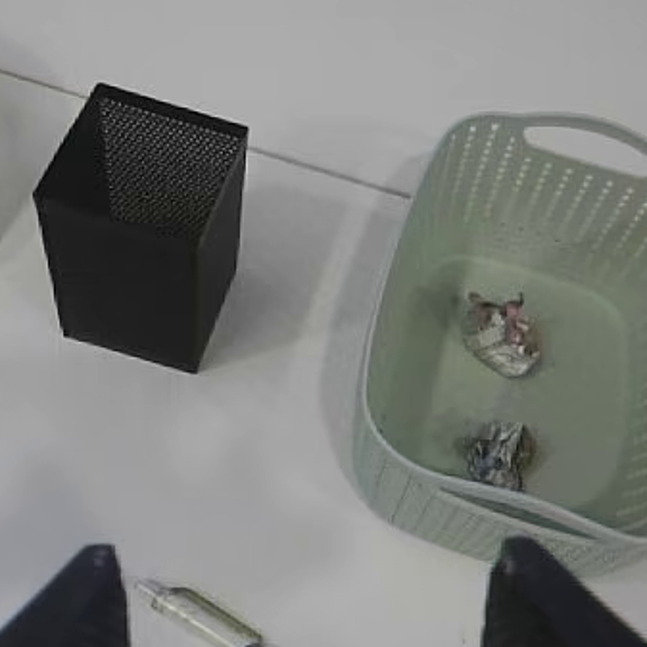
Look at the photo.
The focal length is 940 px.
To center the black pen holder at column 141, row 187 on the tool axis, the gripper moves 7.4 centimetres left and 3.9 centimetres down.
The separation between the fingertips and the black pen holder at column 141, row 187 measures 38.1 centimetres.
